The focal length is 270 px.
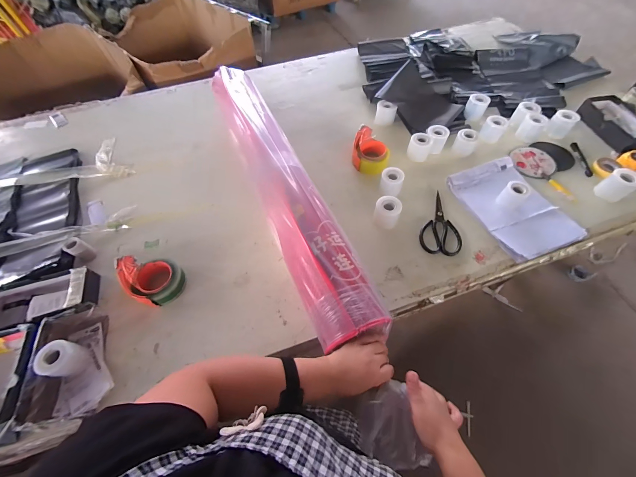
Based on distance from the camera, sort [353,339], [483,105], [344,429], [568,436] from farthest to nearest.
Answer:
1. [568,436]
2. [483,105]
3. [344,429]
4. [353,339]

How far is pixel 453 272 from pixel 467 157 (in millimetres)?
445

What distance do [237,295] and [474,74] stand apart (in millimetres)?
1274

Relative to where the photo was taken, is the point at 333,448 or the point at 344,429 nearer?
the point at 333,448

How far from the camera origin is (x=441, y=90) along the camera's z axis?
1007 millimetres

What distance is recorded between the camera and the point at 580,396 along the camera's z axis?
57.00 inches

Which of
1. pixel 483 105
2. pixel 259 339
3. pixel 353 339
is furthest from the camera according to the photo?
pixel 483 105

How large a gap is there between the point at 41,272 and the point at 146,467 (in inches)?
29.55

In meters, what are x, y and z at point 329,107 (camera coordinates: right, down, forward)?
(0.045, -0.532, 1.081)

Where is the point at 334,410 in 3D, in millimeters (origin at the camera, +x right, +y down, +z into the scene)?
(37, 382, 592)

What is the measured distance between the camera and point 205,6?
1714 millimetres

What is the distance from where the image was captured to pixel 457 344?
66.96 inches

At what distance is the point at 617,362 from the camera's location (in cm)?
141.5

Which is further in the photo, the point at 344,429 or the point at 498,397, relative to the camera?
the point at 498,397

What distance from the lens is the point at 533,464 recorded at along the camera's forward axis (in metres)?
1.407

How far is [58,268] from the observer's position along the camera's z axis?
2.271 ft

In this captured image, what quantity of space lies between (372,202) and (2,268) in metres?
1.035

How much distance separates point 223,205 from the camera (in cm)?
83.3

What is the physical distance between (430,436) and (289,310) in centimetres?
36.1

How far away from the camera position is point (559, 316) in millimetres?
1547

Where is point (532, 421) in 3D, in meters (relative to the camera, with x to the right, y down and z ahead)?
(1.190, 1.011, 1.478)

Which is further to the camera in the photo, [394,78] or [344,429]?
[394,78]

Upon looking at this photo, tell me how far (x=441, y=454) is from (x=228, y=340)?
44.0 cm
